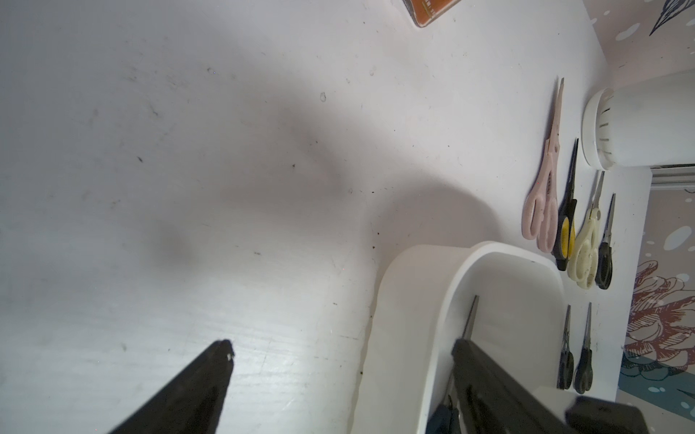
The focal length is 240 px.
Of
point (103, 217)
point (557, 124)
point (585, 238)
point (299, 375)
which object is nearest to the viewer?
point (103, 217)

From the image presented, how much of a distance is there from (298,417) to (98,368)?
0.367 ft

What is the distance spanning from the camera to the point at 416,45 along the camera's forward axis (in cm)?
19.6

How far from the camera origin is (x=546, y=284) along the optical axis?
7.68 inches

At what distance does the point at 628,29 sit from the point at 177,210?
690 mm

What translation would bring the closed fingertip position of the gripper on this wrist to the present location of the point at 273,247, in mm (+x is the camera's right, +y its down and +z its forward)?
(-42, -31, 50)

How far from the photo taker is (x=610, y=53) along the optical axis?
1.444ft

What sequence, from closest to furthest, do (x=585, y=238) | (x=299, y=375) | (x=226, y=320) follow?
(x=226, y=320) → (x=299, y=375) → (x=585, y=238)

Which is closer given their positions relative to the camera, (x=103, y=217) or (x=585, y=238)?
(x=103, y=217)

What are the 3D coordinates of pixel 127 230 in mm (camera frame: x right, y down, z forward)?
(-99, 8, 112)

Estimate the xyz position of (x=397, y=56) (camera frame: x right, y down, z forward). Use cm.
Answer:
(4.1, -11.2, 18.6)

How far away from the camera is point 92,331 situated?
10.8cm

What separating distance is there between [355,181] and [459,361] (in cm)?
11.4

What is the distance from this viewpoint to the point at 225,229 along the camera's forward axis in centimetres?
13.2

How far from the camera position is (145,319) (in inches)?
4.59

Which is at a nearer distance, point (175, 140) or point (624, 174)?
point (175, 140)

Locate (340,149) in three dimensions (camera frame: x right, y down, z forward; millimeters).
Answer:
(-2, -40, 165)

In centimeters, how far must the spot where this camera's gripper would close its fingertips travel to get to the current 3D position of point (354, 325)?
8.6

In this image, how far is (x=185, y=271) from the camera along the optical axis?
0.12 metres

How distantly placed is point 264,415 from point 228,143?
15.1 centimetres

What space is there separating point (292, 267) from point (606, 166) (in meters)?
0.51

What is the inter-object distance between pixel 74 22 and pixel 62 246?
8.7cm

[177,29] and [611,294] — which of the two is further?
[611,294]

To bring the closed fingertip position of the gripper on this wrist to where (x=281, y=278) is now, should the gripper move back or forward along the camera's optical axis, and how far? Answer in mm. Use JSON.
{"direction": "forward", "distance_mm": 53}

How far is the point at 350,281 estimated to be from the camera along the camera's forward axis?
0.17 metres

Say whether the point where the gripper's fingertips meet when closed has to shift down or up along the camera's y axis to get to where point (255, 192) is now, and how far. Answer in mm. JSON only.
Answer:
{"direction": "up", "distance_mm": 61}

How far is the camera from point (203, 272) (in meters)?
0.13
